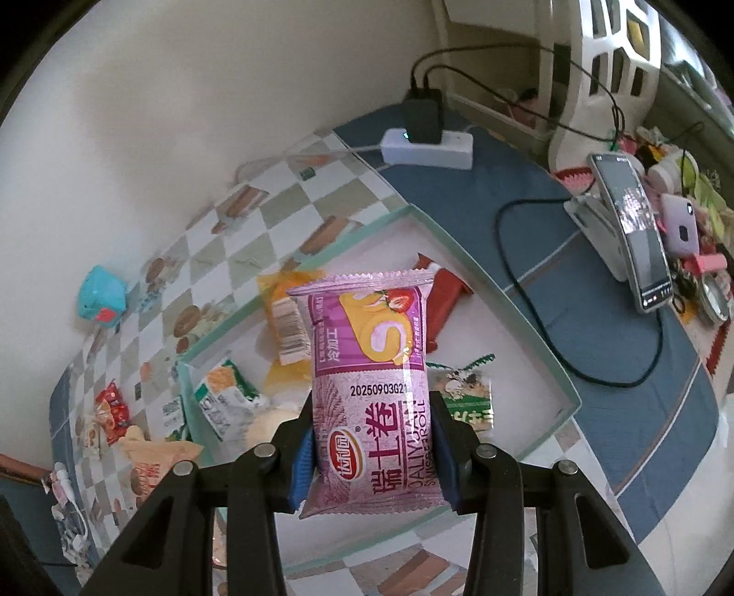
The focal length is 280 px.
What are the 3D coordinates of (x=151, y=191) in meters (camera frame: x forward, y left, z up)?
(0.310, 0.351, 0.210)

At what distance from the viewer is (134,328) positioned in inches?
13.23

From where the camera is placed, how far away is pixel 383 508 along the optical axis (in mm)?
85

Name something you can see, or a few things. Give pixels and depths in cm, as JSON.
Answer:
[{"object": "purple swiss roll pack", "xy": [372, 381], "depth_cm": 9.2}, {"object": "tray", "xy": [528, 335], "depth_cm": 18.9}, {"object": "stand", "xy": [601, 235], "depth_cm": 21.6}, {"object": "power strip", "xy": [429, 147], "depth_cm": 28.5}]

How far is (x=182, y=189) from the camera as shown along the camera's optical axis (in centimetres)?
34.3

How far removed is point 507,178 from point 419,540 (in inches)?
14.90

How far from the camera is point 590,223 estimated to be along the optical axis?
224mm

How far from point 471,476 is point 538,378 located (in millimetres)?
159

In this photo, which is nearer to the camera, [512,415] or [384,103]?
[512,415]

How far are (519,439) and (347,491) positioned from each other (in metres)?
0.16

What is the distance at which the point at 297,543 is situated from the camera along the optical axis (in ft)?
0.59

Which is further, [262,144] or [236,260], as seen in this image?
[262,144]

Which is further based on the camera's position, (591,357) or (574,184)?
(574,184)

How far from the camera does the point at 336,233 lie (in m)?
0.29

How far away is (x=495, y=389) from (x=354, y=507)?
0.15m

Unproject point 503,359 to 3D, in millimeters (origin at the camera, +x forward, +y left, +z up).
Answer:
(204, -103, -29)

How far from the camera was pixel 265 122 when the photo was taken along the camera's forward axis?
33.6 cm

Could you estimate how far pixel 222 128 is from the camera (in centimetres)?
30.6
